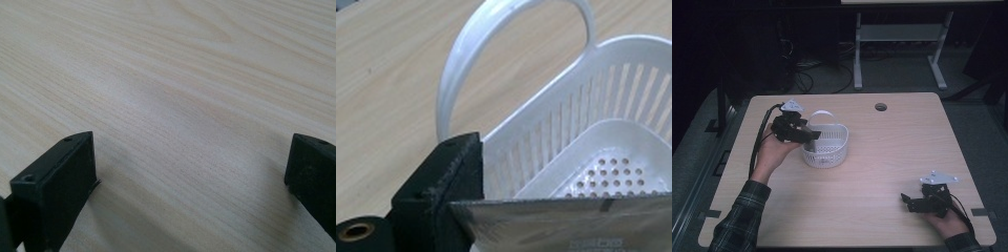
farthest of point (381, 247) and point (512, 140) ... point (512, 140)
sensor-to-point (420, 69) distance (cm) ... 32.2
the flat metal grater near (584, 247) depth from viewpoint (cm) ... 7.2
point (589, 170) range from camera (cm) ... 25.1
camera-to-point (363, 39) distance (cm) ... 34.8
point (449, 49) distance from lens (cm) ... 33.2
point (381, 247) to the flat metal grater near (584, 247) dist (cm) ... 3.8
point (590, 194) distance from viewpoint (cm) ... 24.2
